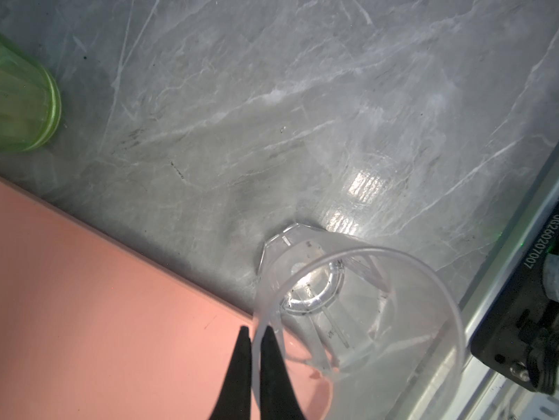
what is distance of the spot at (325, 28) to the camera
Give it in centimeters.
It's roughly 16.2 centimeters from the lens.

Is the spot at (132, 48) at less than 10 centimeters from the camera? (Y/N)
N

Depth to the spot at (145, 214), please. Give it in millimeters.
That's 157 millimeters.

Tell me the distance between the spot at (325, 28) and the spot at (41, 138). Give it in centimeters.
About 19.9 centimeters apart.

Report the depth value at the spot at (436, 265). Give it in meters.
Estimated at 0.199 meters.

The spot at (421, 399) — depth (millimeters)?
211 millimeters or so.

